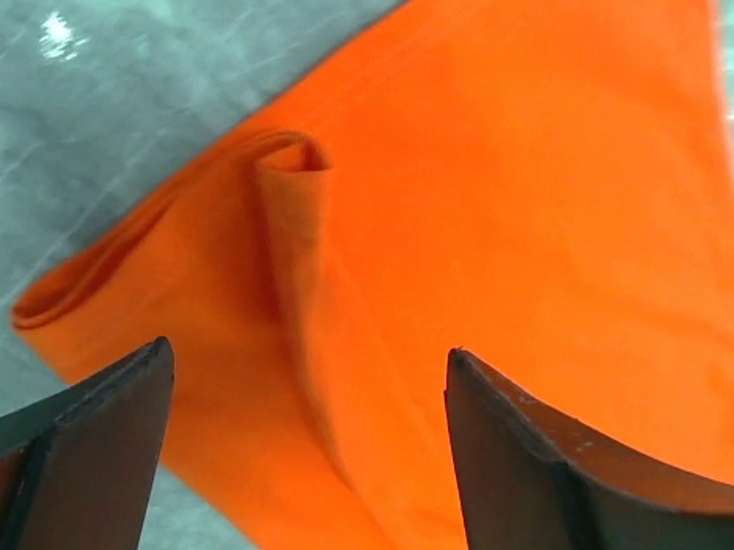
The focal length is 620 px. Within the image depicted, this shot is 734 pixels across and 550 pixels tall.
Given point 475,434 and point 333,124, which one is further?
point 333,124

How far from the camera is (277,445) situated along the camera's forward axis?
0.776 ft

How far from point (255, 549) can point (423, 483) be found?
0.274 ft

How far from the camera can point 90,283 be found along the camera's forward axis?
17.8cm

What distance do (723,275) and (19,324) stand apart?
0.358 m

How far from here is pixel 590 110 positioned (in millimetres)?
263

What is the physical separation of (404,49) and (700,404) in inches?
12.72

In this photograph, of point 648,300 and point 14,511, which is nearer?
point 14,511

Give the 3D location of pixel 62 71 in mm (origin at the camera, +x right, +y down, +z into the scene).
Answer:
(-82, -55, 161)

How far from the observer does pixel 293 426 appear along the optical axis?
23.8 cm

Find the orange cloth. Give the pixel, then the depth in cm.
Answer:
(492, 189), 25.0 cm

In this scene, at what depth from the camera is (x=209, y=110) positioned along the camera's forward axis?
0.606 feet

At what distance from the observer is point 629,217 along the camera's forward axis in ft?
0.985

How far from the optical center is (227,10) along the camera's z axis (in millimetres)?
178

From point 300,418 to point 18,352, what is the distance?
0.105 meters

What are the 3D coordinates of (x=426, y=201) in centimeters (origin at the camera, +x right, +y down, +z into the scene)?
(2.2, -2.8, 23.6)

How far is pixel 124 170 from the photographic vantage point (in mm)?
177

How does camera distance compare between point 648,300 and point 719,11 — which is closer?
point 719,11
